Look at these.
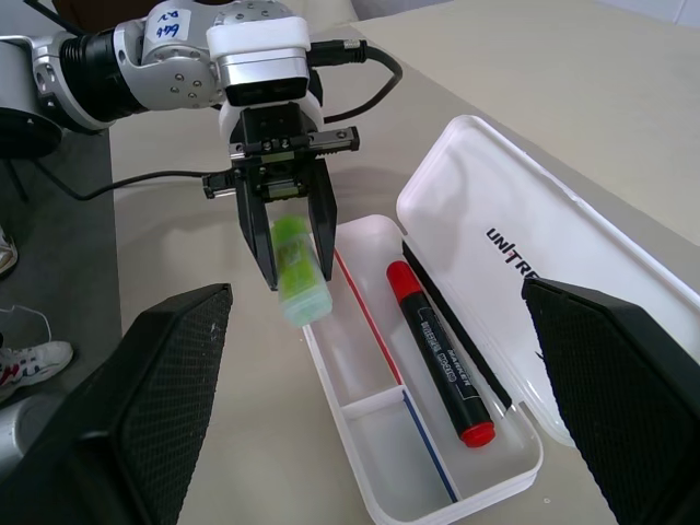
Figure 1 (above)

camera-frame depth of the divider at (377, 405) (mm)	245
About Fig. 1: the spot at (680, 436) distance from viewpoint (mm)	57
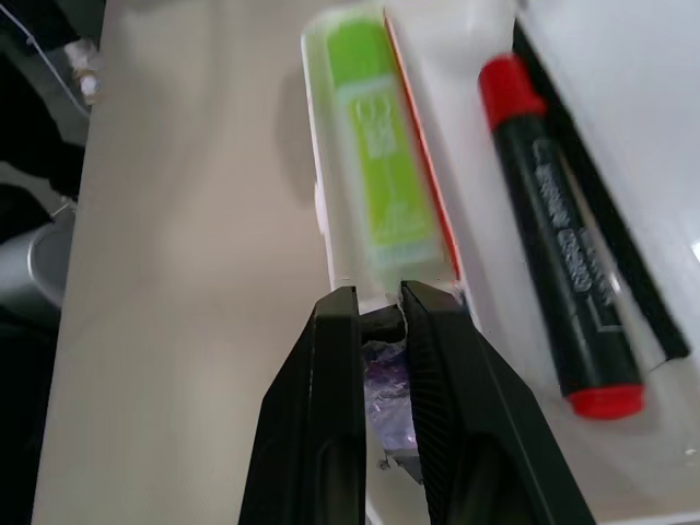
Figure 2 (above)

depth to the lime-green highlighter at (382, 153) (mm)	152
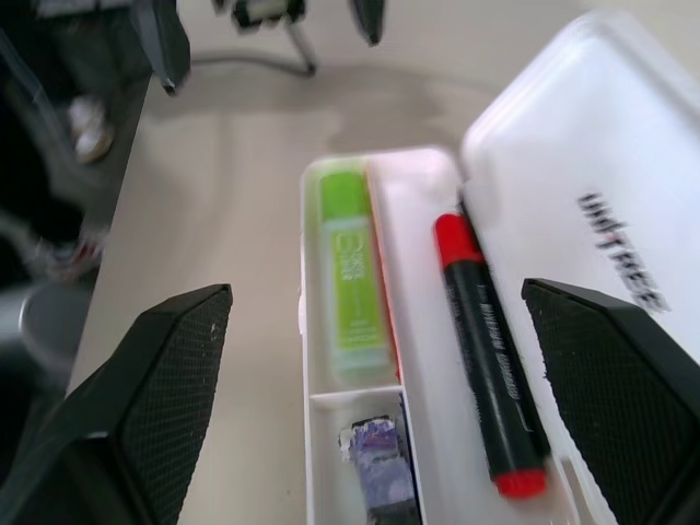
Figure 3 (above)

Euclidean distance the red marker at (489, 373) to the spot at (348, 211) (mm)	107
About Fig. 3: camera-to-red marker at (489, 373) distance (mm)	171
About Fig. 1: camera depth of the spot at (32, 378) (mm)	967
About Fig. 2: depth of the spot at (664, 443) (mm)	111
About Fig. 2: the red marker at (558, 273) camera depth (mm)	124
